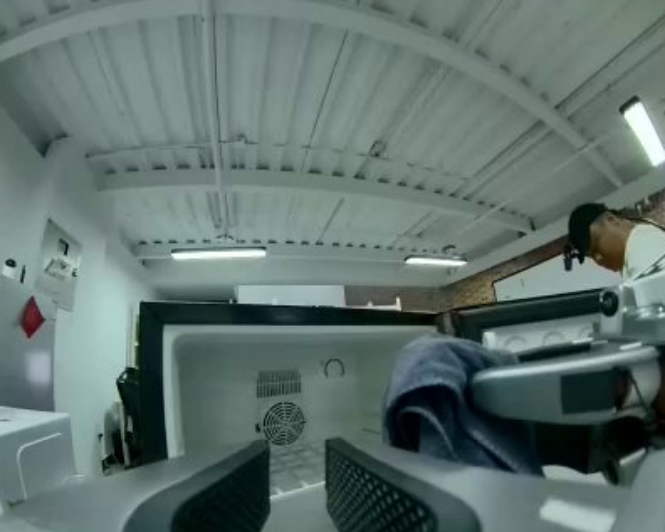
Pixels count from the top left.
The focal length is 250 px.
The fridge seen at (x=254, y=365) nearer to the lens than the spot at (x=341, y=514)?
no
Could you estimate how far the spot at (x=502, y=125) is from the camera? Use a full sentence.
Relative to the camera, the spot at (x=502, y=125) sits at a depth of 199 centimetres.
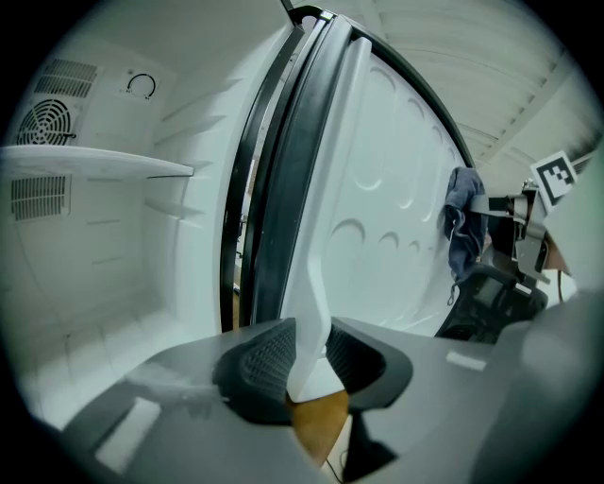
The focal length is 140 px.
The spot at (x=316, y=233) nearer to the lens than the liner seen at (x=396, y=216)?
yes
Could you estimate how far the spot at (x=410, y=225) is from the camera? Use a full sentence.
Relative to the camera, the spot at (x=410, y=225) sits at a depth of 16 centimetres.
